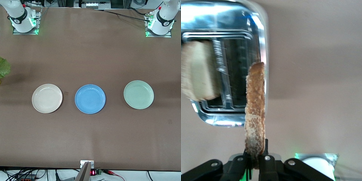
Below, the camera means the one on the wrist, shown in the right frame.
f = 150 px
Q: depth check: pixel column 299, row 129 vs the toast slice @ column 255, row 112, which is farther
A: I think pixel column 299, row 129.
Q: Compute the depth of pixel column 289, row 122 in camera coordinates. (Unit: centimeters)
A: The camera is 55.7 centimeters from pixel column 289, row 122.
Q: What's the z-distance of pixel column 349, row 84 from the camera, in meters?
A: I'd say 0.476 meters.
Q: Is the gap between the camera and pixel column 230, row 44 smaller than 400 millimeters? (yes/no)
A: yes
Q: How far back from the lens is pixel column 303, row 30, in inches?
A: 15.4 inches or so.
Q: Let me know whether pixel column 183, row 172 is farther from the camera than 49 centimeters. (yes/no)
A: yes
